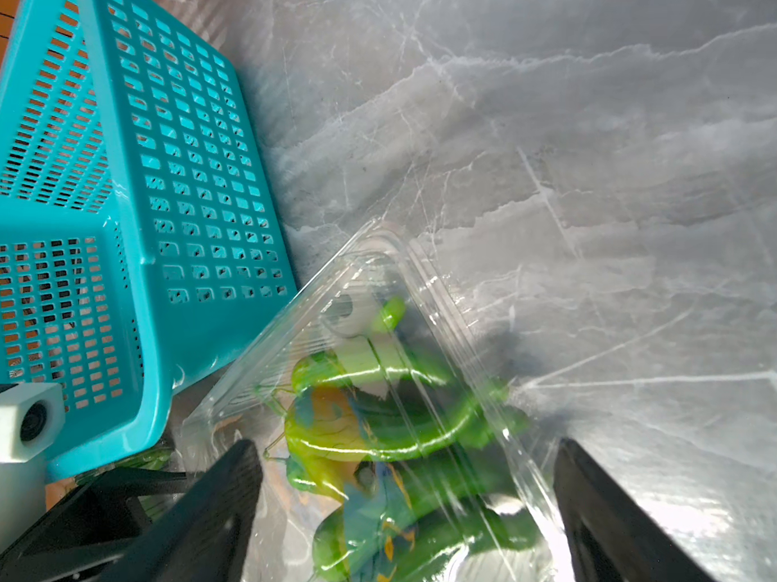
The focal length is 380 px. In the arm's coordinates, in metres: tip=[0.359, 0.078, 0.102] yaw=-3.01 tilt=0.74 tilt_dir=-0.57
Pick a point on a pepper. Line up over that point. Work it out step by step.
Pepper: at (421, 485)
Going straight down, the gripper lands at: (524, 363)
Offset right in the picture ≈ -0.037 m
Offset up in the picture ≈ -0.053 m
Picture right, in the arm's axes = (cos(yaw), sin(yaw)) = (cos(-3.01), sin(-3.01)) = (-0.991, -0.131)
Picture up, in the arm's axes = (-sin(yaw), cos(yaw)) = (0.131, -0.991)
Move = offset right · picture right + offset up · picture up = -0.037 · (-0.991, -0.131) + (-0.053) · (0.131, -0.991) = (0.030, 0.057) m
Goal = tip + move = (0.359, 0.078) + (0.030, 0.057) = (0.389, 0.135) m
Distance to move = √(0.030² + 0.057²) = 0.064 m
Already lined up (within 0.02 m)? 0.064 ≥ 0.02, so no
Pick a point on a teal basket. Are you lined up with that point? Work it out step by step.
Teal basket: at (147, 124)
Going straight down, the gripper lands at: (524, 363)
Offset right in the picture ≈ -0.162 m
Offset up in the picture ≈ 0.104 m
Picture right, in the arm's axes = (cos(yaw), sin(yaw)) = (cos(-3.01), sin(-3.01)) = (-0.991, -0.131)
Picture up, in the arm's axes = (-sin(yaw), cos(yaw)) = (0.131, -0.991)
Move = offset right · picture right + offset up · picture up = -0.162 · (-0.991, -0.131) + 0.104 · (0.131, -0.991) = (0.174, -0.082) m
Goal = tip + move = (0.359, 0.078) + (0.174, -0.082) = (0.533, -0.004) m
Distance to move = √(0.174² + (-0.082)²) = 0.192 m
Lined up (within 0.02 m)? 0.192 ≥ 0.02, so no
